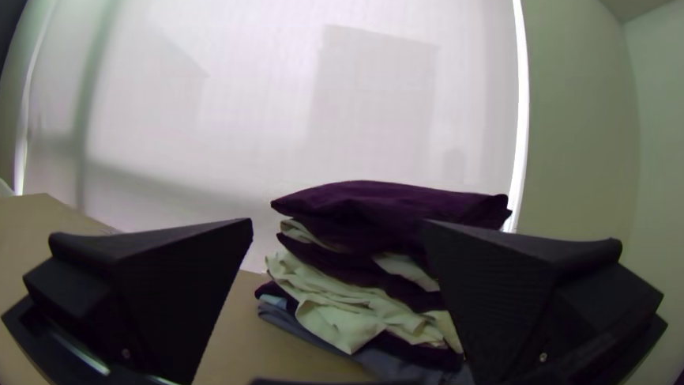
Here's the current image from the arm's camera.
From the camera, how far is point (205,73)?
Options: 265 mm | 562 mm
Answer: 562 mm
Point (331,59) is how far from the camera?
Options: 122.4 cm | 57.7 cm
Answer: 57.7 cm
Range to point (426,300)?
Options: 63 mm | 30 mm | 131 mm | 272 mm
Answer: 272 mm
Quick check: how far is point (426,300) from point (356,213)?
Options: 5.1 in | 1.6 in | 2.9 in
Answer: 5.1 in
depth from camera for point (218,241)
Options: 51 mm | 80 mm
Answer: 80 mm
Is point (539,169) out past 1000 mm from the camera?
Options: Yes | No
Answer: No
